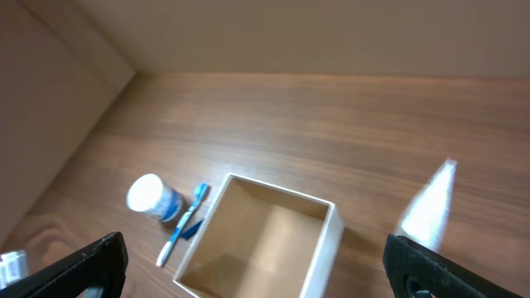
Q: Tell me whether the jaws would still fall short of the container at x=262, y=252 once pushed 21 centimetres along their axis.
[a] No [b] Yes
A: b
